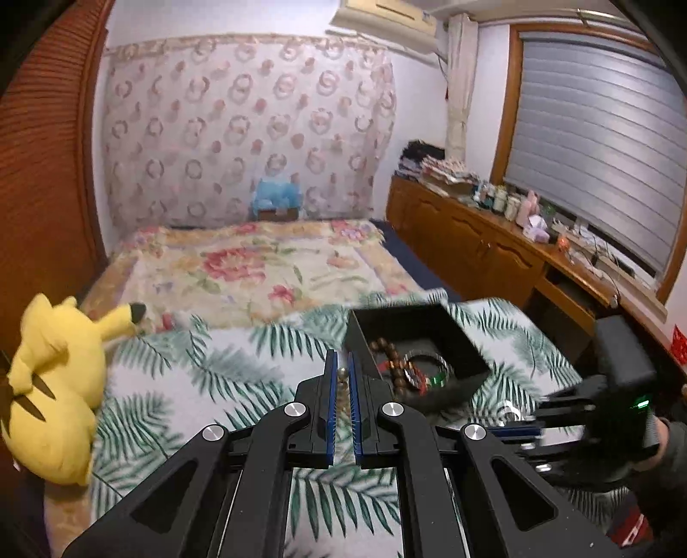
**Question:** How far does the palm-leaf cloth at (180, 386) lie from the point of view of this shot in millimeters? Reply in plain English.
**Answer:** From where the picture was taken, the palm-leaf cloth at (180, 386) is about 234 millimeters away.

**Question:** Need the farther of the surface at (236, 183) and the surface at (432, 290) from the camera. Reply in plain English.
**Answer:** Of the surface at (236, 183) and the surface at (432, 290), the more distant from the viewpoint is the surface at (236, 183).

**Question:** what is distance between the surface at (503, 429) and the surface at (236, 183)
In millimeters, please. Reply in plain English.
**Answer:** The Euclidean distance from the surface at (503, 429) to the surface at (236, 183) measures 2038 millimeters.

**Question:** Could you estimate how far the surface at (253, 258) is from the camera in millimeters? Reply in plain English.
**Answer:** The range from the camera to the surface at (253, 258) is 1050 millimeters.

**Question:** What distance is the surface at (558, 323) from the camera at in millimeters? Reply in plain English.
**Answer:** The surface at (558, 323) has a depth from the camera of 1179 millimeters.

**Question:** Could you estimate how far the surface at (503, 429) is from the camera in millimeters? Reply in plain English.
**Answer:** Relative to the camera, the surface at (503, 429) sits at a depth of 176 millimeters.

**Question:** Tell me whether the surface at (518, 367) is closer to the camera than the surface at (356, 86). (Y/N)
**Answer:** Y

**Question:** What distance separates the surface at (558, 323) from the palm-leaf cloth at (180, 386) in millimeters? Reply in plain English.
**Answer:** The actual distance between the surface at (558, 323) and the palm-leaf cloth at (180, 386) is close to 1734 millimeters.

